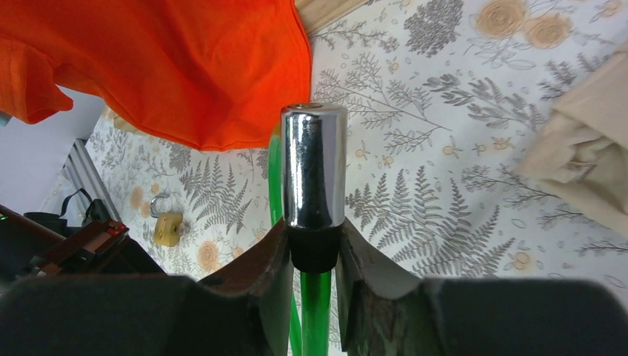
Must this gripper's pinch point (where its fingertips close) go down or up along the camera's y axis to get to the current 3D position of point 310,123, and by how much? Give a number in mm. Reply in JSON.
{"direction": "up", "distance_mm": 34}

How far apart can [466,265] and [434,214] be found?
50mm

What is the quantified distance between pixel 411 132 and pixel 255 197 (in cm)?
20.5

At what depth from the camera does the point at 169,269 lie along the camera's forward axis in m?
0.475

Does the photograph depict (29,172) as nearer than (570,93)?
No

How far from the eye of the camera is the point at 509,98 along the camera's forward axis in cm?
27.2

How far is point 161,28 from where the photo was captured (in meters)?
0.397

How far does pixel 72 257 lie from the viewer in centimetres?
19.8

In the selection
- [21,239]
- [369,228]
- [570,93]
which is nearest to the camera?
[21,239]

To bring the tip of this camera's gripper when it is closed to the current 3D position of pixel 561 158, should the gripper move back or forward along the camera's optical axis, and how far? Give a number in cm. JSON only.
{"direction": "forward", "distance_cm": 5.9}

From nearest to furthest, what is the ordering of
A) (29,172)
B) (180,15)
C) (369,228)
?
(369,228)
(180,15)
(29,172)

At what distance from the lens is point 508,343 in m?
0.030

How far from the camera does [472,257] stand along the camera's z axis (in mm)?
267

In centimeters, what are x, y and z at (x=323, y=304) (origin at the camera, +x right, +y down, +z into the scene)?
(0.3, 5.0, 12.9)

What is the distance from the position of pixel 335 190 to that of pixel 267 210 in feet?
0.984

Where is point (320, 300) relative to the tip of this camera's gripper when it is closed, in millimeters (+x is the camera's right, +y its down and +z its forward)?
(2, 29, -22)

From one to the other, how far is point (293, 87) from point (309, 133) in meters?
0.322

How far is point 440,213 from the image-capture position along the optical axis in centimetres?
28.6

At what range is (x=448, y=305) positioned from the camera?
0.033 meters

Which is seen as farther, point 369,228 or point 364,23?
point 364,23

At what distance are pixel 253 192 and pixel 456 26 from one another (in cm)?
28.9

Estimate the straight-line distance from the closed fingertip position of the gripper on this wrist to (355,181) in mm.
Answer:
192

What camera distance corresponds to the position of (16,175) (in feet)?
2.254

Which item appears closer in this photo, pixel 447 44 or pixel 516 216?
pixel 516 216

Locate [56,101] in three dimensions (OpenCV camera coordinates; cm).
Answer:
(-24.2, -7.4, 29.4)

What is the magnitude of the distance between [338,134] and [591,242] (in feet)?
0.794

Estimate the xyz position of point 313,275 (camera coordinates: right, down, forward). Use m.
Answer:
(-0.001, 0.035, 0.118)
